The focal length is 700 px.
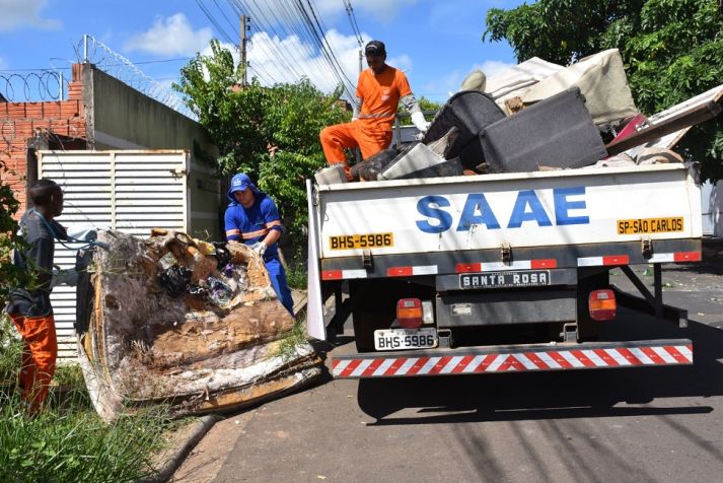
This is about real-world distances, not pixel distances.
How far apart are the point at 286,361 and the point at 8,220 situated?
2.75 m

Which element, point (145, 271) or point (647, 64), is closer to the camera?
point (145, 271)

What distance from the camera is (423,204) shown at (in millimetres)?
4994

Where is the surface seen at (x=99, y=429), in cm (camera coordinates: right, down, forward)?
(-153, 110, 411)

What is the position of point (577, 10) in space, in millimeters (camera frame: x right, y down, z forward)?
(4280, -4573, 13927)

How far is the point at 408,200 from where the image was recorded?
5.00m

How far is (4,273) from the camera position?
3567mm

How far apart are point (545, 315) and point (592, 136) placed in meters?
1.51

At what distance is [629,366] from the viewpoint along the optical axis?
490 centimetres

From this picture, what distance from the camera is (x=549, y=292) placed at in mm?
5092

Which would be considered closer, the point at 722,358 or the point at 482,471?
the point at 482,471

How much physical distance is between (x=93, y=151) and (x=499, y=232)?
4.75 metres

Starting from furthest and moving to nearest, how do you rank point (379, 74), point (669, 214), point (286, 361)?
point (379, 74) > point (286, 361) > point (669, 214)

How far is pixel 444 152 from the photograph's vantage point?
5.59 m

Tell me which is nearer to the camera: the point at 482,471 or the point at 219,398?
the point at 482,471

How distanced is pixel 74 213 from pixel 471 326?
15.3 ft

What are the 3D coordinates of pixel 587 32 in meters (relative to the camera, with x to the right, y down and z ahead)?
(4.59, -4.23, 14.26)

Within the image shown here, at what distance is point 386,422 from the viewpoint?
5.27 metres

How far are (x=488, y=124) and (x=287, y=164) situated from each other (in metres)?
7.40

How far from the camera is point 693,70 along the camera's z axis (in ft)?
38.1

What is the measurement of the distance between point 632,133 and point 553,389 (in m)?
2.21

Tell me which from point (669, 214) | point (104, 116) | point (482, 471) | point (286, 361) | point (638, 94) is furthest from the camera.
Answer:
point (638, 94)

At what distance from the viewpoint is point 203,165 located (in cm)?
1318
